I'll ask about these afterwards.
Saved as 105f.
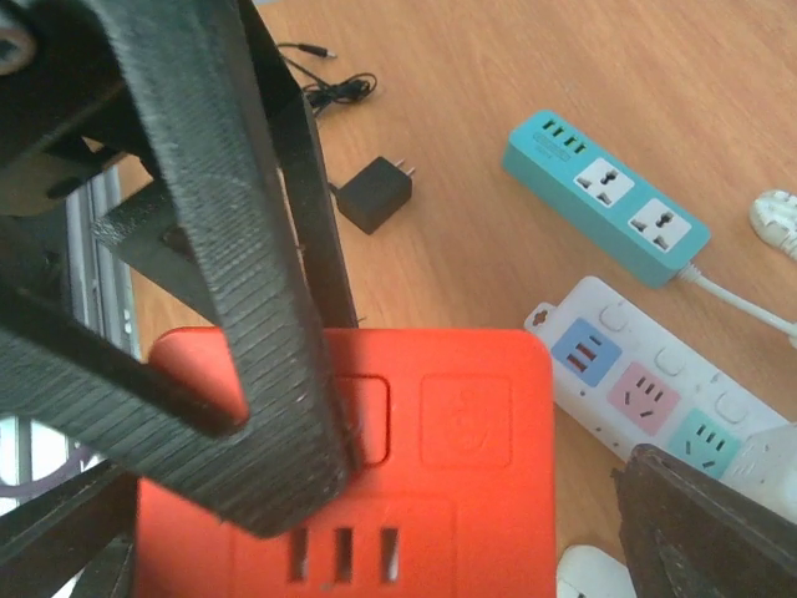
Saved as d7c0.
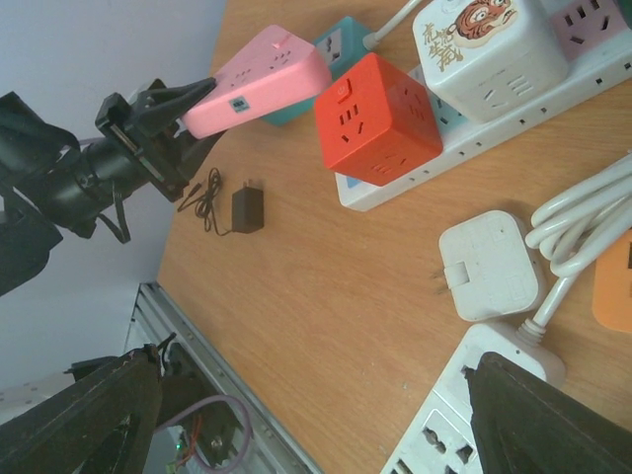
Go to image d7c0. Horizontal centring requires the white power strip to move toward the left.
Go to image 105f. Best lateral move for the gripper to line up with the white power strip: right.
